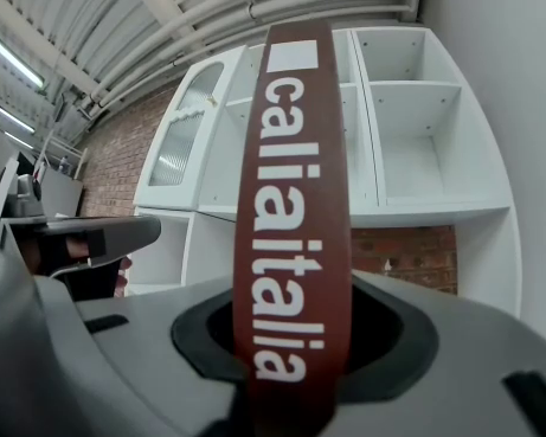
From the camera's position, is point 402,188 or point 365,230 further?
point 365,230

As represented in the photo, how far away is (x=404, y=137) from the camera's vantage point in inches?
18.29

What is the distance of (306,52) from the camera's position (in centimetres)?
7.4

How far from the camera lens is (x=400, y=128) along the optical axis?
42.7cm

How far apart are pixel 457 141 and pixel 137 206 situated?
97.4 centimetres

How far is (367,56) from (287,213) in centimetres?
76.1

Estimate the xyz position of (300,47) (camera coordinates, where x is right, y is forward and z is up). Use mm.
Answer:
(13, 75, 99)

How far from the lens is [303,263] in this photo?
0.066 m

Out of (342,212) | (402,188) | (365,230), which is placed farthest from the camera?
(365,230)

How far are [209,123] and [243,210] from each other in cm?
48.6

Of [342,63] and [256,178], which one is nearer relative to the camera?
[256,178]

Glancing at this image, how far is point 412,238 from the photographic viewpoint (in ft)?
1.578

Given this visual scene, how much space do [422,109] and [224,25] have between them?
4.432 feet

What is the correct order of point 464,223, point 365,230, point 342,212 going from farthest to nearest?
point 365,230
point 464,223
point 342,212

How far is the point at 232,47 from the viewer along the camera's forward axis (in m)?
1.006

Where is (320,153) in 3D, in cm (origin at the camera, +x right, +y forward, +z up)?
(1.9, 6.7, 2.6)

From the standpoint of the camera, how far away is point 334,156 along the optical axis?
0.066 m

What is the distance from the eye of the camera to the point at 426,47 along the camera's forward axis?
28.6 cm

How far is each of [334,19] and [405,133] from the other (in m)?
1.044

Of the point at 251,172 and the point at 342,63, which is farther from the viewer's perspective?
the point at 342,63

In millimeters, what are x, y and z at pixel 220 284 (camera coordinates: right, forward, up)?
(-27, 94, -35)

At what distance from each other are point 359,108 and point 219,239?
0.501 m

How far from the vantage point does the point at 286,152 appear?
7.1 cm
